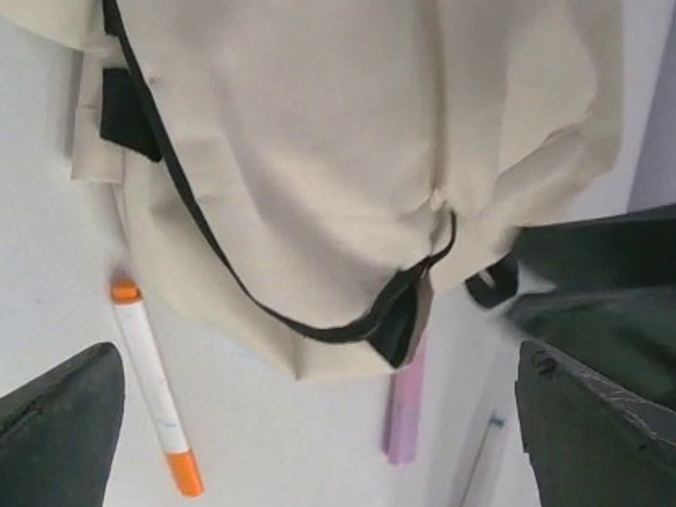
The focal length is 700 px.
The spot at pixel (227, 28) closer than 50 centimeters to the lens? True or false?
True.

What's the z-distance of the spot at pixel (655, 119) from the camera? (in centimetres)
Approx. 88.9 centimeters.

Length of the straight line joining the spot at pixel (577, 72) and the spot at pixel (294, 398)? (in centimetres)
Approx. 27.3 centimeters.

